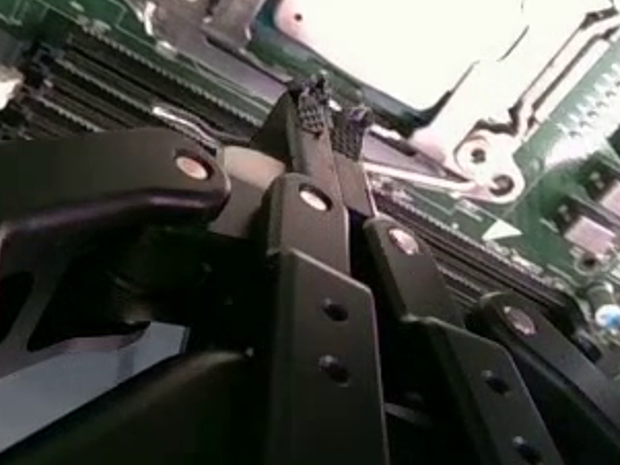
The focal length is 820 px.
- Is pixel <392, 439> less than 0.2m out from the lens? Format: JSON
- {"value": true}
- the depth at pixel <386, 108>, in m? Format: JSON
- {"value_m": 0.170}
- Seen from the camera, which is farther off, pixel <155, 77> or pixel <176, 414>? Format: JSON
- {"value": "pixel <155, 77>"}
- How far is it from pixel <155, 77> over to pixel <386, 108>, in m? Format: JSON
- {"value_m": 0.048}
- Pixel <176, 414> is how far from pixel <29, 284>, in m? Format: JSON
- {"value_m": 0.025}
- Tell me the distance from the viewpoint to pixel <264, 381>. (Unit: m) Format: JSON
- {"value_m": 0.082}
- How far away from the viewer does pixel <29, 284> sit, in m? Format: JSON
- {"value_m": 0.092}
